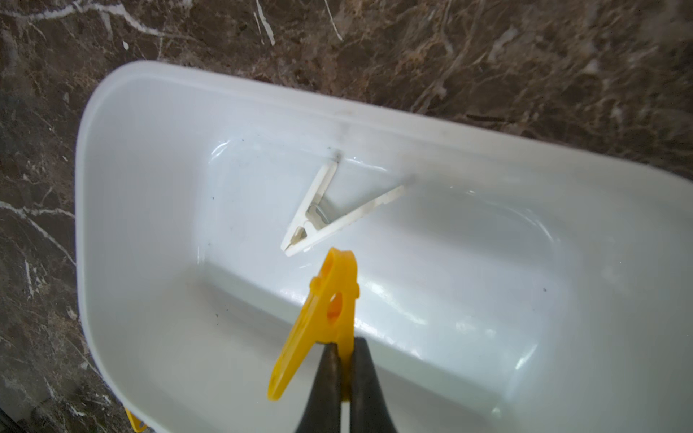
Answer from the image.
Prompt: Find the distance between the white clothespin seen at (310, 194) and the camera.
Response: 5.6 inches

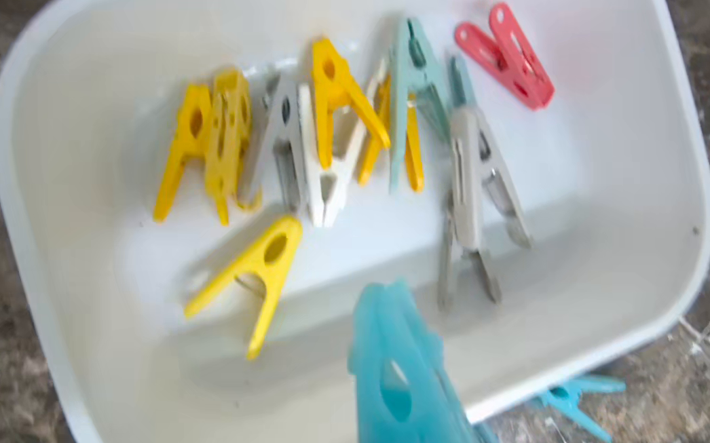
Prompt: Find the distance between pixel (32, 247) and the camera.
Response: 5.2 inches

